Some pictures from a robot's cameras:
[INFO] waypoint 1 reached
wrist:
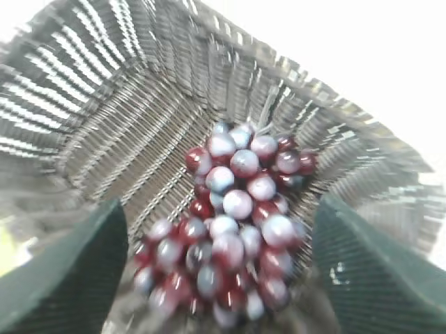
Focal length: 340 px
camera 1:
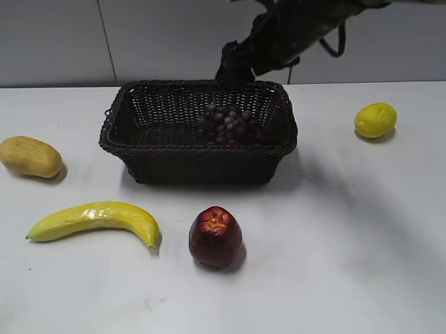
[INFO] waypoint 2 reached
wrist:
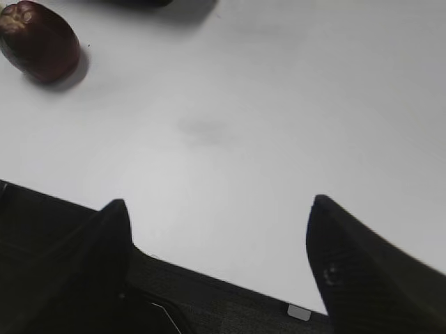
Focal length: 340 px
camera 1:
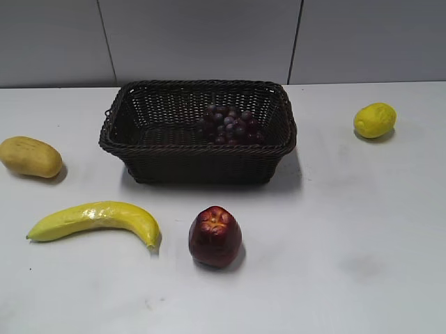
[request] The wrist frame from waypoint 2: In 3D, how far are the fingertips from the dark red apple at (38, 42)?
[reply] about 12.6 in
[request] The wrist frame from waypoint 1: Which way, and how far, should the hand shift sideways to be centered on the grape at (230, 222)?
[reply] right: 0.3 in
